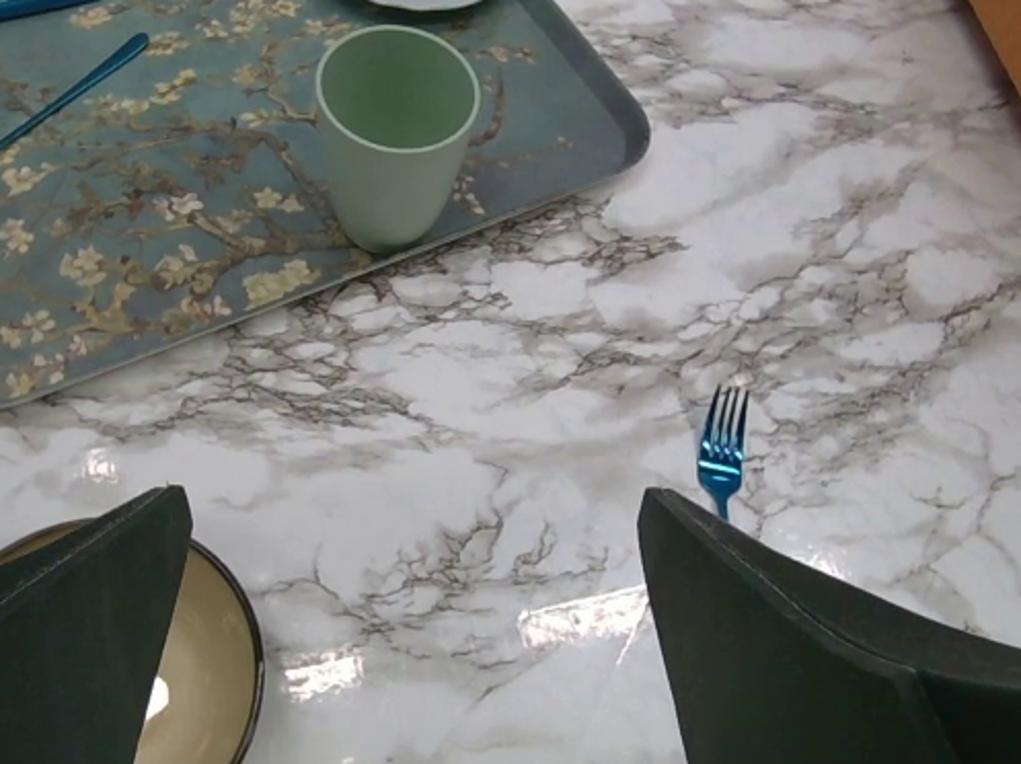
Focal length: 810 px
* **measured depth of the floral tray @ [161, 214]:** 46.1 cm
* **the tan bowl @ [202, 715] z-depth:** 34.7 cm
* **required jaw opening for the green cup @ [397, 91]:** 6.8 cm
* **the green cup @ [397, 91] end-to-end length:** 11.1 cm
